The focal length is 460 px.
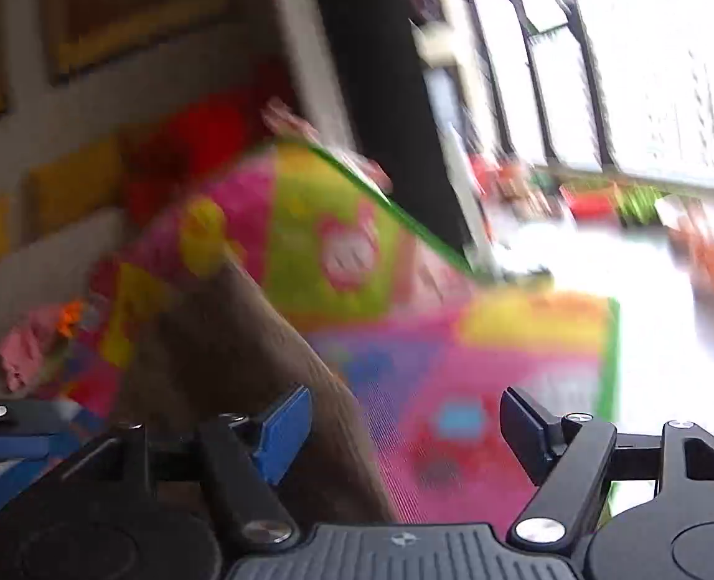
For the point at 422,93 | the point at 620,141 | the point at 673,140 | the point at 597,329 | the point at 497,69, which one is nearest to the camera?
the point at 597,329

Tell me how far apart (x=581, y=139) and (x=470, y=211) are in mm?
1812

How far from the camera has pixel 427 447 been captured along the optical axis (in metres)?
0.285

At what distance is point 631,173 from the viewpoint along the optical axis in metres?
2.313

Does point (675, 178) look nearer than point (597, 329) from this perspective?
No

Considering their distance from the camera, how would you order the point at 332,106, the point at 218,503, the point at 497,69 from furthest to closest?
1. the point at 497,69
2. the point at 332,106
3. the point at 218,503

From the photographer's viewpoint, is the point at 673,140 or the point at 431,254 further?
the point at 673,140

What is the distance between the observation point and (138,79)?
1.328 metres

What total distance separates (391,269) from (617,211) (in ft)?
6.484

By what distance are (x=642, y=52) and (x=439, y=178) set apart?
1.677m

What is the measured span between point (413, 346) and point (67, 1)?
1731mm

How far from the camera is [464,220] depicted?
1407mm

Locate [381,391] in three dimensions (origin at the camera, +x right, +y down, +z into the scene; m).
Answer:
(0.019, 0.079, 0.360)

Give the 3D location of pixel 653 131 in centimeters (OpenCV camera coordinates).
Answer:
(160.3, -87.7, 205.8)

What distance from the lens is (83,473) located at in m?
0.073

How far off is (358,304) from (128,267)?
0.467 metres

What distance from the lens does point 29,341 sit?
939 millimetres

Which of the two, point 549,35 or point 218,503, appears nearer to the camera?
point 218,503

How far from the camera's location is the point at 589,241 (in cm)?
210.6

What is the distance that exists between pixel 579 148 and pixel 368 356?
2958 millimetres

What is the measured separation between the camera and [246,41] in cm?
134.7

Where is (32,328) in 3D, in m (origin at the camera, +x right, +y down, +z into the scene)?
(-0.822, 0.097, 0.960)

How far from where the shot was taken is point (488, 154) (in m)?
3.598
